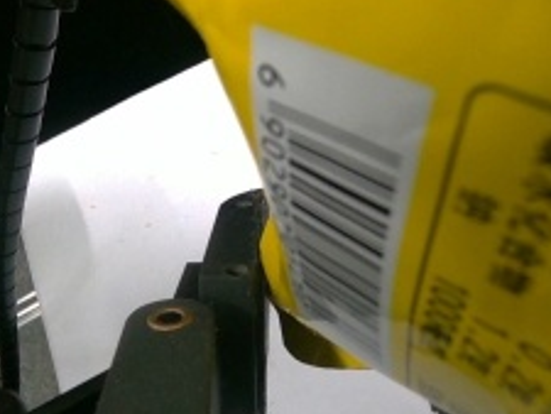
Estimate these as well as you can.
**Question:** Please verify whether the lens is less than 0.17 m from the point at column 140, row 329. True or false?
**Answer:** True

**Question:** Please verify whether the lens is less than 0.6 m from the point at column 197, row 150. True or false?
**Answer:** True

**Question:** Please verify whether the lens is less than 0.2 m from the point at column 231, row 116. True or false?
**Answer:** False

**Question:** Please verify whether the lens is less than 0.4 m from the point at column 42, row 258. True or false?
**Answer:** True

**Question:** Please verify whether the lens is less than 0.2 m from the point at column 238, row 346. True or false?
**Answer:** True

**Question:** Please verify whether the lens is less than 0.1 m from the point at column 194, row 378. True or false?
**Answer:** True

